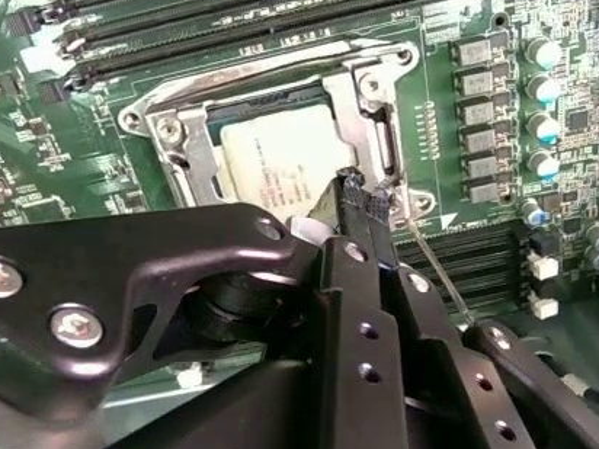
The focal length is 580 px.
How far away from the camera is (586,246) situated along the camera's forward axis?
0.758 feet

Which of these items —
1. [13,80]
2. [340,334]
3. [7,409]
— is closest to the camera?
[7,409]

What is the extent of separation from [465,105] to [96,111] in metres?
0.125

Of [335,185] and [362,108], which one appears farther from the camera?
[362,108]

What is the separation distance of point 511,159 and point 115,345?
175mm

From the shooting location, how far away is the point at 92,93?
0.636 ft

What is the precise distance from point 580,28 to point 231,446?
0.591 ft

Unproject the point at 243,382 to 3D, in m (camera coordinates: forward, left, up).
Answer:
(0.083, 0.008, -0.023)

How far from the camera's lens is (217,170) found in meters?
0.202

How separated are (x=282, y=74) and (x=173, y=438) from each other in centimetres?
14.4

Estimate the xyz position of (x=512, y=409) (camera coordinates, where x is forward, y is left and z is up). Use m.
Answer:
(0.091, -0.034, -0.030)

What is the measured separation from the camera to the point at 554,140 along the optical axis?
207mm

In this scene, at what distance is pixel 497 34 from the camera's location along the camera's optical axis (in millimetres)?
188

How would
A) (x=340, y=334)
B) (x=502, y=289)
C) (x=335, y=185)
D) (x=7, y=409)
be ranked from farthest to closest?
(x=502, y=289) → (x=335, y=185) → (x=340, y=334) → (x=7, y=409)

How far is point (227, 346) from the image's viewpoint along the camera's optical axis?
11.1 cm

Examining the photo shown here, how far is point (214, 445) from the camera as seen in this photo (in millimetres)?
70

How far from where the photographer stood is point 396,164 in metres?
0.204

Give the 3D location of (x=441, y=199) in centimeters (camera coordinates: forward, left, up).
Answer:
(21.8, -5.4, 0.9)

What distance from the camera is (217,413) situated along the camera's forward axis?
0.075 meters

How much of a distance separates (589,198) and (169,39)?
0.165 metres

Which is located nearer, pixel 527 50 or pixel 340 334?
pixel 340 334

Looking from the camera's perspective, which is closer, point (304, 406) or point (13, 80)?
point (304, 406)

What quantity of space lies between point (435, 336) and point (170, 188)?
0.130 meters
